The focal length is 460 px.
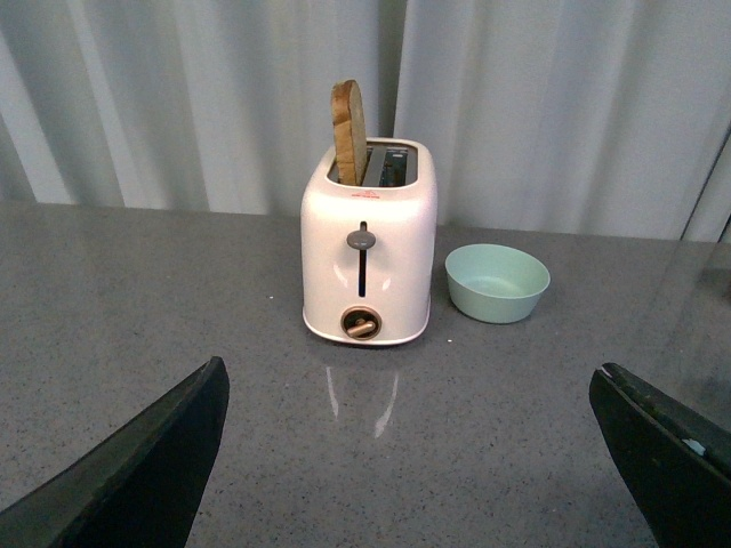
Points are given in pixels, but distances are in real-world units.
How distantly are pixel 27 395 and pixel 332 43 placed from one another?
52.0 centimetres

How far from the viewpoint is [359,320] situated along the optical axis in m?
0.44

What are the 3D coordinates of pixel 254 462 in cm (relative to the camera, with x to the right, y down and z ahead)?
(-8.7, 14.3, 35.6)

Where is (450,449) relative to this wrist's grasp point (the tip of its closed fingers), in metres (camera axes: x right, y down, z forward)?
(0.061, 0.116, 0.269)

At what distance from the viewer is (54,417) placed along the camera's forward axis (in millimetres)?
392

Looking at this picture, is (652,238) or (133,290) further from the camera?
(652,238)

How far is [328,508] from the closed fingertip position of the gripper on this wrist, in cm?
26.7

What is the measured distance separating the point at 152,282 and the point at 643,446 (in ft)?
1.95

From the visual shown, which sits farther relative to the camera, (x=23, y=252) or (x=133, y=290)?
(x=23, y=252)

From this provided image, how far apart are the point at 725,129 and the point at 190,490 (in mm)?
787

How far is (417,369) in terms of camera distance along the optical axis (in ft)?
1.48

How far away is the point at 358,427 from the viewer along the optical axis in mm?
389

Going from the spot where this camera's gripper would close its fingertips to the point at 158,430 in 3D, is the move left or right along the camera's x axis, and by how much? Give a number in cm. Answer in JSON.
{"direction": "left", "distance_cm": 4.3}

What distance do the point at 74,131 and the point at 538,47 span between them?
70.8 cm

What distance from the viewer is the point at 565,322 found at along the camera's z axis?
1.726ft

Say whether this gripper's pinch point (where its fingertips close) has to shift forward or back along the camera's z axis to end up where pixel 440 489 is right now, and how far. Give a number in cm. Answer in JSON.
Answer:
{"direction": "forward", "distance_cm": 23.8}

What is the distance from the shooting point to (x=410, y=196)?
402mm

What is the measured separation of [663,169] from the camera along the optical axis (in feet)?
2.17

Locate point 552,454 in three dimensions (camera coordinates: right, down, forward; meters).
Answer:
(0.152, 0.142, 0.367)

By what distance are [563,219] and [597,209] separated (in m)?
0.05

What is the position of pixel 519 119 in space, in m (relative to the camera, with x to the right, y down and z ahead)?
(0.218, -0.229, 0.643)

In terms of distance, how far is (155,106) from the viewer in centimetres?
69.3

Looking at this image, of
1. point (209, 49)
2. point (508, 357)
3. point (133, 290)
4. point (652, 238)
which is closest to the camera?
point (508, 357)

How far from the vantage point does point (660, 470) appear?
0.262 ft

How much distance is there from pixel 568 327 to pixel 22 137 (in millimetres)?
848

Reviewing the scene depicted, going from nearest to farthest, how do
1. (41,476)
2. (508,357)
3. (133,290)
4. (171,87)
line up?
(41,476)
(508,357)
(133,290)
(171,87)

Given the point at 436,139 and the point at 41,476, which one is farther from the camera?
the point at 436,139
